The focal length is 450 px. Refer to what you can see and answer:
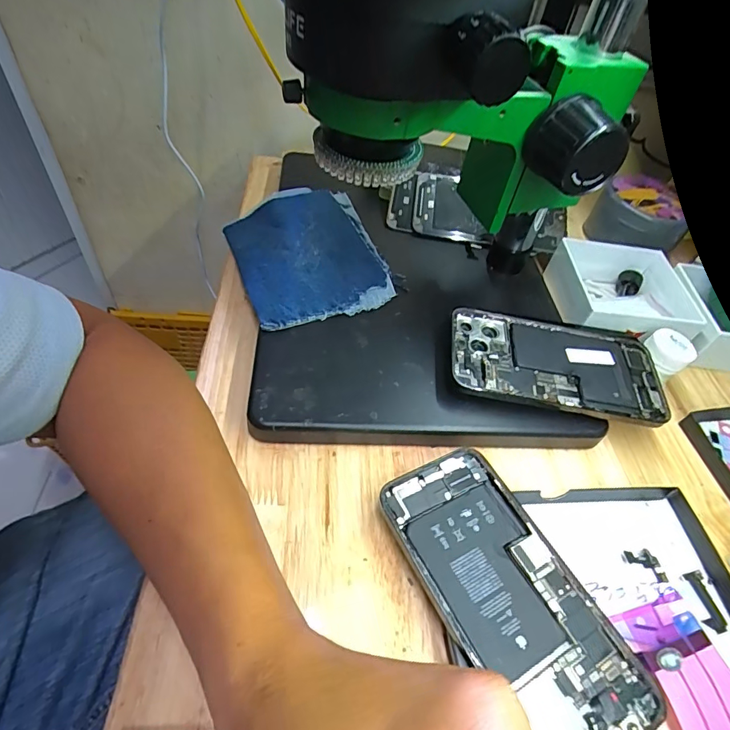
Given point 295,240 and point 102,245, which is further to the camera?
point 102,245

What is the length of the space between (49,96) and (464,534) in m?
0.715

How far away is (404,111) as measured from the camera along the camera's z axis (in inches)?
9.65

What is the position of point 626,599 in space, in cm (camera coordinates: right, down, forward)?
(15.5, 13.9, 26.7)

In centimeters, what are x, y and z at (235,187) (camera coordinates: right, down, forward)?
(-17.7, -24.3, 61.8)

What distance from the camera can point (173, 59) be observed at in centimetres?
48.2

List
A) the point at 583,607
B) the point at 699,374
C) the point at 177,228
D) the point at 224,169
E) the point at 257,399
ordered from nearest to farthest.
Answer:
the point at 583,607
the point at 257,399
the point at 699,374
the point at 224,169
the point at 177,228

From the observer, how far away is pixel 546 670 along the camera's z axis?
0.221m

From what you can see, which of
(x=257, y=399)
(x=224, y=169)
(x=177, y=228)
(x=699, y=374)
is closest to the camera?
(x=257, y=399)

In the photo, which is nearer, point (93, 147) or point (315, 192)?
point (315, 192)

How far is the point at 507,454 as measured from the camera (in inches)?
12.88

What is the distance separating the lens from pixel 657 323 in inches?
14.56

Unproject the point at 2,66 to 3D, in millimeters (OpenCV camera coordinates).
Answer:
(-443, -365, 552)

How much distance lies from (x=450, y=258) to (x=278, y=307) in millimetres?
173

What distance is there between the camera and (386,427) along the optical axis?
0.304 m

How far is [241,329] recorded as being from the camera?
14.45 inches

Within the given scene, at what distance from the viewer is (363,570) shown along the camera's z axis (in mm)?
262

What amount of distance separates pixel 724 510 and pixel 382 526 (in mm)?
241

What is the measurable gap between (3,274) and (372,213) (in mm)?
320

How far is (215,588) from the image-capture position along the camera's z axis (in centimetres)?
17.0

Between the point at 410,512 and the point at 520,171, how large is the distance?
0.240 meters

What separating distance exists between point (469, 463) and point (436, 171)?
0.311m

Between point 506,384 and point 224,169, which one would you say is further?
point 224,169
